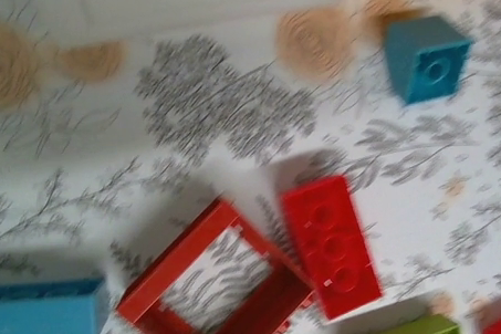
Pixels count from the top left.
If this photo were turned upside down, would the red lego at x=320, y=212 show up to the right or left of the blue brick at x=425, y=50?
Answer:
right
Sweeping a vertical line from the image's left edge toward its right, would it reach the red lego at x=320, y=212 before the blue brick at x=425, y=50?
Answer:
yes
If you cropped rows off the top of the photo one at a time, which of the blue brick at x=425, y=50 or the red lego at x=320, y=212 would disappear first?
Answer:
the blue brick
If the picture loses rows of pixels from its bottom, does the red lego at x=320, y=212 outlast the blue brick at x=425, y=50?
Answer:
no
